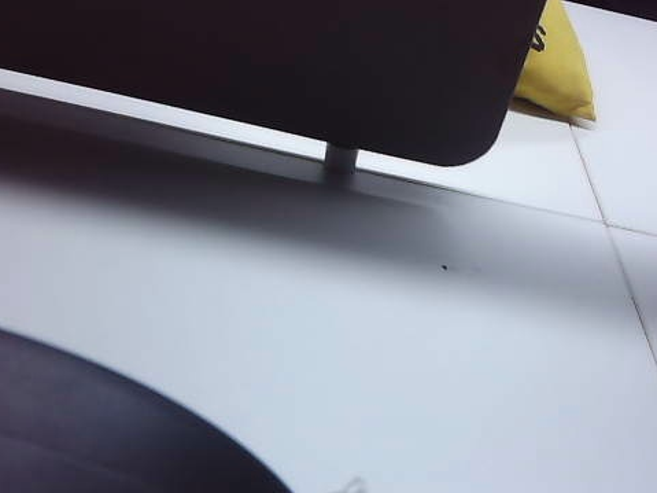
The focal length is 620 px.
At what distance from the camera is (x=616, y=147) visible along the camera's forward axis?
57.3 cm

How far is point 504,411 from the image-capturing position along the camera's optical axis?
29.1 centimetres

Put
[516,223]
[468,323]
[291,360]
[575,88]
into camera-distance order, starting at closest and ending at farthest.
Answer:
[291,360]
[468,323]
[516,223]
[575,88]

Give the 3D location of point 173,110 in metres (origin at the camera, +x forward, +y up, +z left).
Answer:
(0.505, 0.106, 0.121)

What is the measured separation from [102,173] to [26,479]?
373mm

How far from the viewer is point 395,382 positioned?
29.8 cm

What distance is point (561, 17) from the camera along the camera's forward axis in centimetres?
65.4

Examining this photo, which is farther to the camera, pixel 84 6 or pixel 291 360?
pixel 84 6

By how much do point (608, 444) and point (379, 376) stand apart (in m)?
0.111

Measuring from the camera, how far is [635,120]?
2.097 ft

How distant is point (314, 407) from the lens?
11.01 inches

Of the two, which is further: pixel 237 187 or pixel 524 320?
pixel 237 187

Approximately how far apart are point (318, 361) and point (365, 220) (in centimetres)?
13.6

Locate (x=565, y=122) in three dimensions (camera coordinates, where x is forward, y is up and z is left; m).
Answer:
(0.607, 0.121, -0.233)

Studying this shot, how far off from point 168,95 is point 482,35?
210mm

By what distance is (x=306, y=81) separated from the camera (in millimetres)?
414

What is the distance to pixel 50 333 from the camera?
0.979ft

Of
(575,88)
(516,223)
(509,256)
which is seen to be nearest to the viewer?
(509,256)

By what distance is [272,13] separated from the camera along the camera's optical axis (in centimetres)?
39.3

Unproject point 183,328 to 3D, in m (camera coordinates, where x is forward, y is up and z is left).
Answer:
(0.310, -0.041, 0.071)

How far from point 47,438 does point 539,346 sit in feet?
0.979

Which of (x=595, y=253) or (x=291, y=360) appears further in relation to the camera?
(x=595, y=253)

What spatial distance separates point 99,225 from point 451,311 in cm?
20.9
